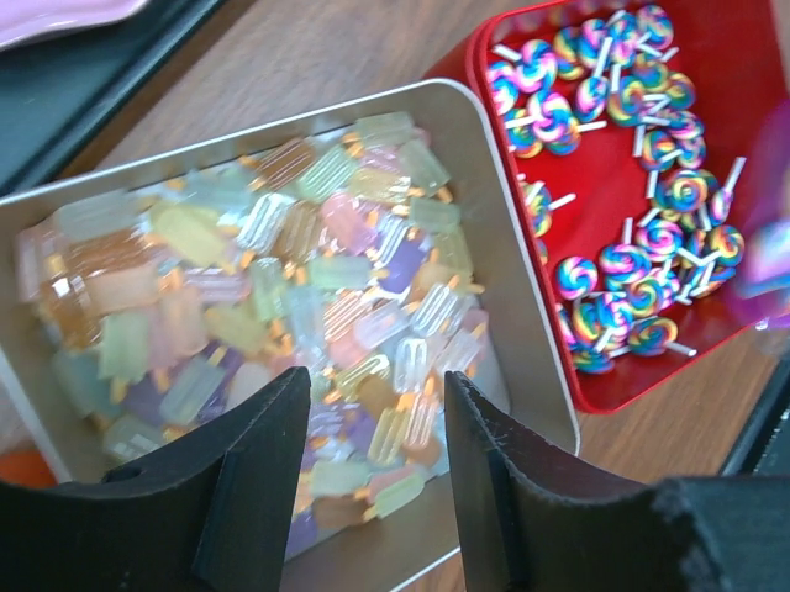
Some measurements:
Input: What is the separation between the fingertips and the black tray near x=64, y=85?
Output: About 16.6 centimeters.
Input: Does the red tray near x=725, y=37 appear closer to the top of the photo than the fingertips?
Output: Yes.
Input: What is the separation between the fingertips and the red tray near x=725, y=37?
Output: About 28.2 centimeters.
